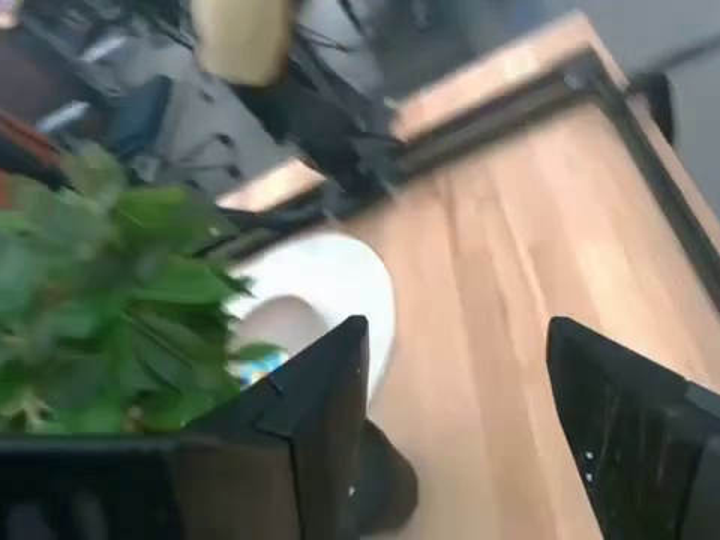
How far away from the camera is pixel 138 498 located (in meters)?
0.036

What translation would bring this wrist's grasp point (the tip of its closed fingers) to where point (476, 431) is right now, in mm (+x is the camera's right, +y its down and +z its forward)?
(98, 146, 378)

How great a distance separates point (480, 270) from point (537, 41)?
0.427 meters

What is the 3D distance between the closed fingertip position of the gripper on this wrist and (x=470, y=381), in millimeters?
435

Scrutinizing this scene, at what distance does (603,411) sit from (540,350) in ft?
1.455

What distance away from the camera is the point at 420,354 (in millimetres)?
573

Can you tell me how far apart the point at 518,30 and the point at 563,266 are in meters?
2.021

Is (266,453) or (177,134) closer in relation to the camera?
(266,453)

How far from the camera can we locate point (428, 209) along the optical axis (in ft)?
2.279

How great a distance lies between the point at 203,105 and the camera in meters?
3.411

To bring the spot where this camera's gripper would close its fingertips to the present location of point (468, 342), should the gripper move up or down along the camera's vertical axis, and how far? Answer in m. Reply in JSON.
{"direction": "down", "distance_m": 0.064}

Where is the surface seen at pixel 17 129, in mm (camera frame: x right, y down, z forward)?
(-1808, -744, 2744)

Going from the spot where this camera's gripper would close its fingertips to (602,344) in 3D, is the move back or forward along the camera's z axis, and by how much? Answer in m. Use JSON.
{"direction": "back", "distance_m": 0.020}

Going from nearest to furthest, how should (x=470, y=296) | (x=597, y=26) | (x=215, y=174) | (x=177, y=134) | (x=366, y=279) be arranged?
(x=470, y=296), (x=366, y=279), (x=597, y=26), (x=215, y=174), (x=177, y=134)

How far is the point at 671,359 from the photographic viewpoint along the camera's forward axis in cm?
41.4

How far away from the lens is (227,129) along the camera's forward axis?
9.986ft

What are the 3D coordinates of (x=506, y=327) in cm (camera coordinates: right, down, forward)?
(16.3, 6.4, 52.7)

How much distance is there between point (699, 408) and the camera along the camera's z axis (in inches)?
2.46

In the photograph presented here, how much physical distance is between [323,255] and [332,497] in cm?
67.7

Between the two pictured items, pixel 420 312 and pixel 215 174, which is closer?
pixel 420 312

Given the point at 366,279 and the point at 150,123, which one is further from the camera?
the point at 150,123

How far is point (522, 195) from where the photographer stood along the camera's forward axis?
611 mm

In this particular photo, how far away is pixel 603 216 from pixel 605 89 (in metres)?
0.191

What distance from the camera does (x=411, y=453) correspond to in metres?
0.514

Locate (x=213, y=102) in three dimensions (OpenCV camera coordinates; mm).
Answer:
(-971, -1122, 3355)

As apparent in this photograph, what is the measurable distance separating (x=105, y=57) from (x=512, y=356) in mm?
3494

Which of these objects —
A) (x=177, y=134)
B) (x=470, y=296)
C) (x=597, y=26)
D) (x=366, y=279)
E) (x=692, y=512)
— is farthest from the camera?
(x=177, y=134)
